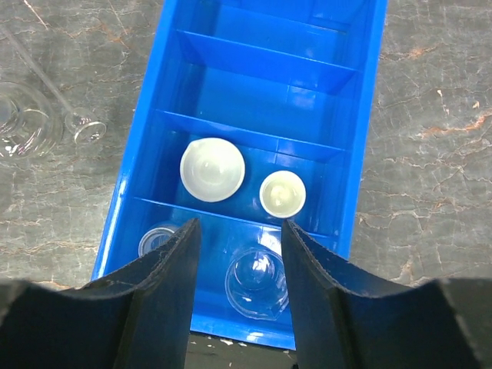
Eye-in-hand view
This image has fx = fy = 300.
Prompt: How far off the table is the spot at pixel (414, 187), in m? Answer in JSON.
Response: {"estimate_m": 0.000}

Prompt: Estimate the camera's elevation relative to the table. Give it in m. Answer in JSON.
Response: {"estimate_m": 0.331}

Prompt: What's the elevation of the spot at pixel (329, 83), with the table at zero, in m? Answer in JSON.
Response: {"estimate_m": 0.031}

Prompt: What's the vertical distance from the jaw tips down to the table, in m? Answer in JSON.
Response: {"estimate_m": 0.180}

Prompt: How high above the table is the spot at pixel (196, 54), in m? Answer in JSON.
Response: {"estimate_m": 0.026}

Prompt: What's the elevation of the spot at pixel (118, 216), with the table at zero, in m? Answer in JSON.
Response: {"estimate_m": 0.086}

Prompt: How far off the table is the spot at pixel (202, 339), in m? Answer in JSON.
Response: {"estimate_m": 0.000}

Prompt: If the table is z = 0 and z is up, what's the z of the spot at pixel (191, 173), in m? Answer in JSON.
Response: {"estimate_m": 0.027}

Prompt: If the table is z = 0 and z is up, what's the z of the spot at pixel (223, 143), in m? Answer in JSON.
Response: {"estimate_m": 0.034}

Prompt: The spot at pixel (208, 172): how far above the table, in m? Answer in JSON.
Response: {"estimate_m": 0.026}

